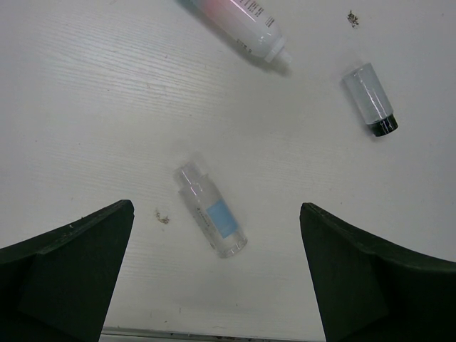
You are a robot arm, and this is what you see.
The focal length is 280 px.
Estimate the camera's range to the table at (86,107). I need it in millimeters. 312 millimeters from the camera.
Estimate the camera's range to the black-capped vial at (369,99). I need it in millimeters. 345 millimeters from the camera.
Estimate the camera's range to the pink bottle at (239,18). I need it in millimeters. 299 millimeters from the camera.
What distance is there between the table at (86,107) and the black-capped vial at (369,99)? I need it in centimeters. 33.8 centimeters
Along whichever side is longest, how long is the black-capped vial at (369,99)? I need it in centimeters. It's about 9.1 centimeters long.
